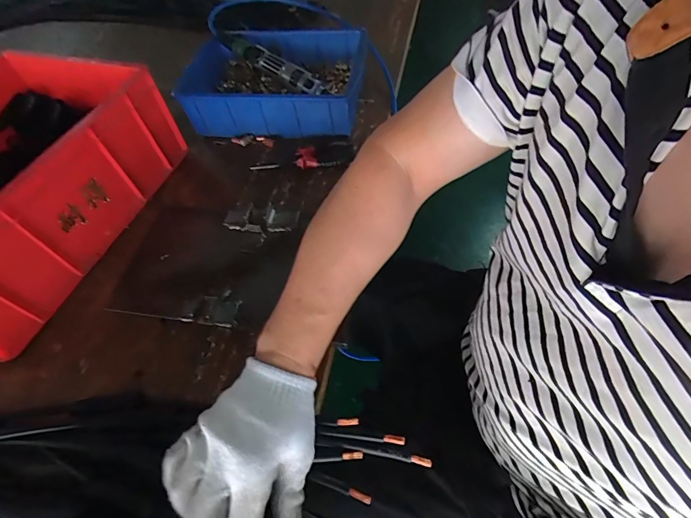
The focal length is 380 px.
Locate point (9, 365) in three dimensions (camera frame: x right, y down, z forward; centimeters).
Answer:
(-39.6, 12.6, 44.9)

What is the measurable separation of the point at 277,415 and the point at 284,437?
1.9 cm

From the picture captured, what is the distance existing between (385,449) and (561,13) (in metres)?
0.38

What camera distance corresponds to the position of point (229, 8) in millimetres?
701

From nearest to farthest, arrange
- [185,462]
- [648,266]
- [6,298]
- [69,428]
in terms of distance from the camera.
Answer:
1. [648,266]
2. [185,462]
3. [69,428]
4. [6,298]

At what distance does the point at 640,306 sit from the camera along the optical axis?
204 millimetres

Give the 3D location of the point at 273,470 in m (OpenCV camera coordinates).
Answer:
(-0.058, 0.170, 0.306)

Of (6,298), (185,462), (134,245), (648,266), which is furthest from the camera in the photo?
(134,245)

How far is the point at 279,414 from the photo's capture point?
32.5cm

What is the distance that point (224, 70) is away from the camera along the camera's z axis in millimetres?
676

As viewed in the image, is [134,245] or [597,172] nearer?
[597,172]

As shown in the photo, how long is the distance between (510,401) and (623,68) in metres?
0.27

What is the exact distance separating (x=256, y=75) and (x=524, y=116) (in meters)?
0.55

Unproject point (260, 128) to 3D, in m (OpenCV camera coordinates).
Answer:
(-0.138, -0.212, 0.618)

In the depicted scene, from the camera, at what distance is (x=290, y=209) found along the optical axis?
0.54m

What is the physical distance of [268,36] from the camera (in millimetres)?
629

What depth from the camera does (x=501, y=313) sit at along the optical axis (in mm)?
354

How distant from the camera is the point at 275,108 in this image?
572 mm

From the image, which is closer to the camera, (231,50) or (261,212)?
(261,212)

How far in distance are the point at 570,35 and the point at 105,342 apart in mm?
531

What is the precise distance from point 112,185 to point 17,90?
0.26m

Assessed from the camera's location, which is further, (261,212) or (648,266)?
(261,212)

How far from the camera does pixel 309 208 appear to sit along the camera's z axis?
0.53 meters
